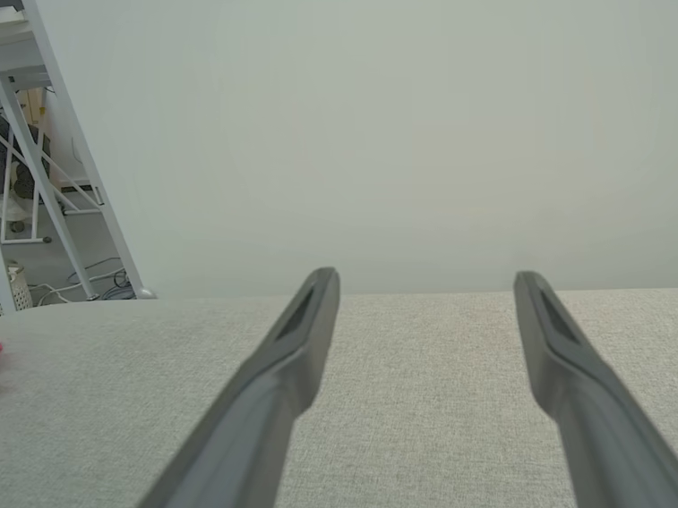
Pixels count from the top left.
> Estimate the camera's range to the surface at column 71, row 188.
3165mm.
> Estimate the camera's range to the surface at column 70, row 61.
776mm.
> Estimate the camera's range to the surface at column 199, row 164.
787mm.
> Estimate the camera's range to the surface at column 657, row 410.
274mm.
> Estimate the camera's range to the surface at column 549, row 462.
258mm.
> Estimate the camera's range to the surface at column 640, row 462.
56mm.
